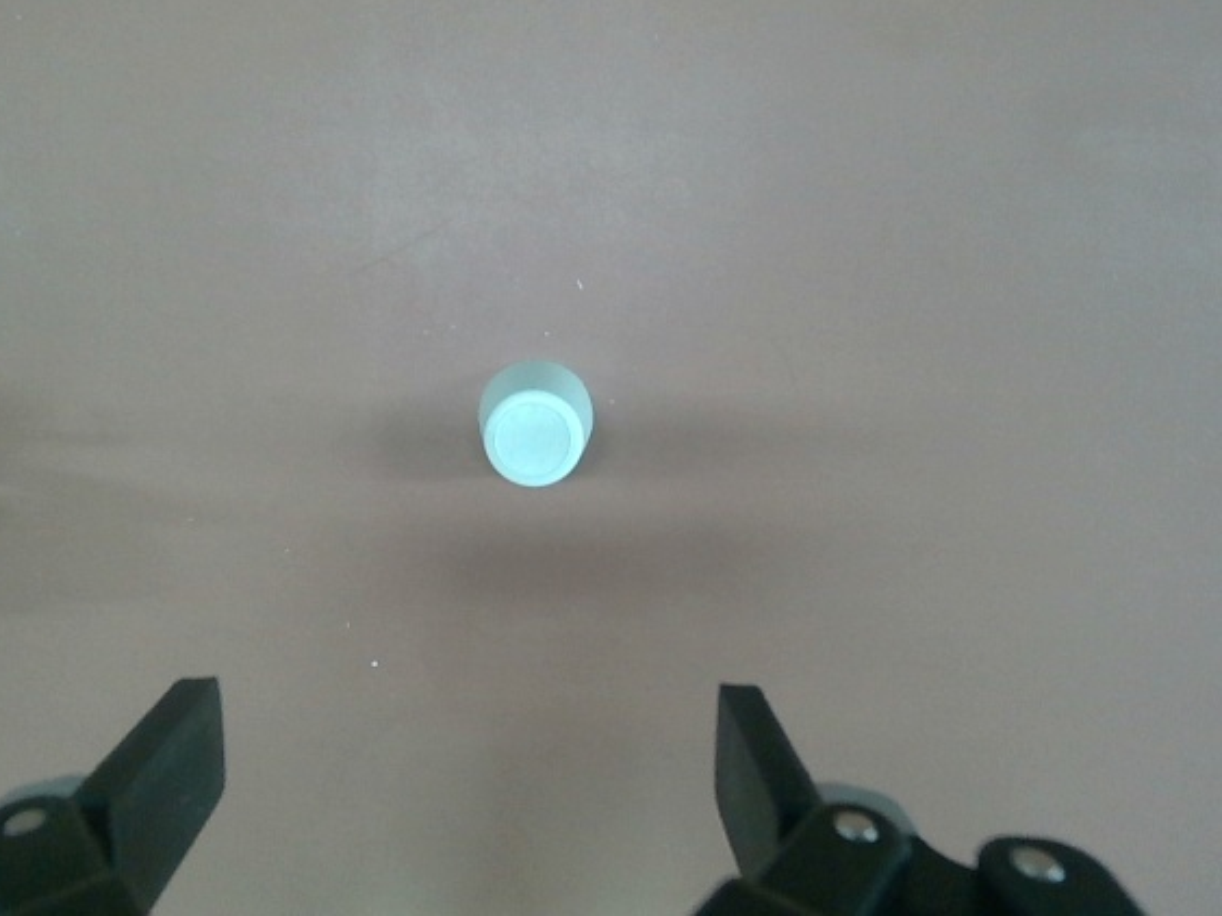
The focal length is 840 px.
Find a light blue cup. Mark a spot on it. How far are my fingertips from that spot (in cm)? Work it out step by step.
Where the fingertips would meet: pixel (477, 704), depth ≈ 16.4 cm
Light blue cup: pixel (535, 406), depth ≈ 47.2 cm
Forward = object depth − fingertip depth = 47.2 − 16.4 = 30.8 cm
Right of the fingertips ≈ 1.2 cm
Down from the fingertips ≈ -5.5 cm
Straight-line distance = √(forward² + right² + down²) = √(30.8² + 1.2² + (-5.5)²) = 31.3 cm
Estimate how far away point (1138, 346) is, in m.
0.545
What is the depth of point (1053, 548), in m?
0.566
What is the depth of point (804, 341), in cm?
54.9
